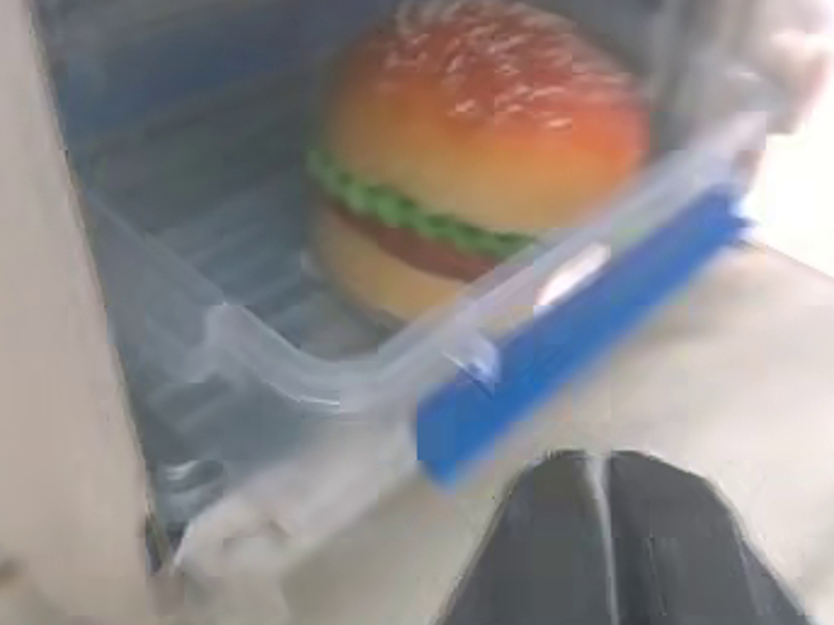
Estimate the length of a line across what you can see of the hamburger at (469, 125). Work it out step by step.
Real size ≈ 9.3 cm
Opposite edges: (319, 220), (593, 47)
Size in pixels = sqrt((593 - 319)^2 + (220 - 47)^2) = 324 px
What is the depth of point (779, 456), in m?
0.309
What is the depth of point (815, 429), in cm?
32.1
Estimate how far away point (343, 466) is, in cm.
21.8
